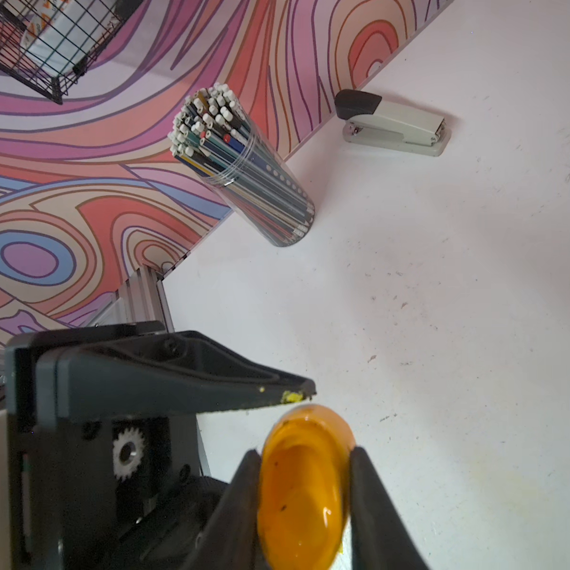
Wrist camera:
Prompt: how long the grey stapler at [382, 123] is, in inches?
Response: 5.8 inches

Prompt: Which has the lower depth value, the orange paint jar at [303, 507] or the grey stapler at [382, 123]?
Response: the orange paint jar

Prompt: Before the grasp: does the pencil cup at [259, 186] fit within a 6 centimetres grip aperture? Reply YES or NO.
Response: NO

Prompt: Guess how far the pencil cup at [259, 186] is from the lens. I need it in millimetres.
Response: 367 millimetres

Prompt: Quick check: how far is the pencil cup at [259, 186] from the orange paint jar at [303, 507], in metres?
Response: 0.327 metres

